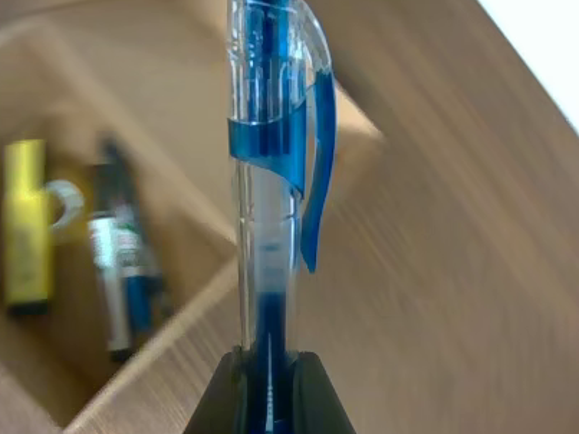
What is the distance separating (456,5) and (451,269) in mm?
251

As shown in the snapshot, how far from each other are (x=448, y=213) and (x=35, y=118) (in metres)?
0.345

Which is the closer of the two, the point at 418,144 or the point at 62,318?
the point at 62,318

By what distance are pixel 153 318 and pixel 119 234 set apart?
0.219ft

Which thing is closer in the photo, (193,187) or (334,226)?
(193,187)

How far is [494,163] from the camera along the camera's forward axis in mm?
425

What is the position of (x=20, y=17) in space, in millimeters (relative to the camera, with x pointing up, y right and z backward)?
(158, -213, -355)

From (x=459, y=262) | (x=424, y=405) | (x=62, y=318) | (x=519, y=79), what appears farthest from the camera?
(x=519, y=79)

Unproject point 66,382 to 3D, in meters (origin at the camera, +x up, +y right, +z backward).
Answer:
(-0.114, -0.153, -0.316)

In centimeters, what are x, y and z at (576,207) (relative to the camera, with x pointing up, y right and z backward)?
(0.9, 26.5, -43.6)

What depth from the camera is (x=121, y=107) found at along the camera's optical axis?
0.872ft

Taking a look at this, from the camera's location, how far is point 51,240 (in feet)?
1.072

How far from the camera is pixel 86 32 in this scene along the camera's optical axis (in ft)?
0.917

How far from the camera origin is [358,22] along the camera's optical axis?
0.418 meters

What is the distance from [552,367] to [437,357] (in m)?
0.107

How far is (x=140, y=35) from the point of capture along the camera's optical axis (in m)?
0.307

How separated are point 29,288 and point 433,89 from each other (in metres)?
0.364

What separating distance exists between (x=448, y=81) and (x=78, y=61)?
317mm

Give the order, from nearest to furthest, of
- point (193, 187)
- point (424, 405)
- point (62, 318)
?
point (193, 187) < point (62, 318) < point (424, 405)

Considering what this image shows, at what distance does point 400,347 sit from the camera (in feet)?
1.249

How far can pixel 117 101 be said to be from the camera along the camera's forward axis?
0.266 m

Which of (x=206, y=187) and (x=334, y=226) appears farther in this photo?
(x=334, y=226)

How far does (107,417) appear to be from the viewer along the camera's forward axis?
12.90 inches
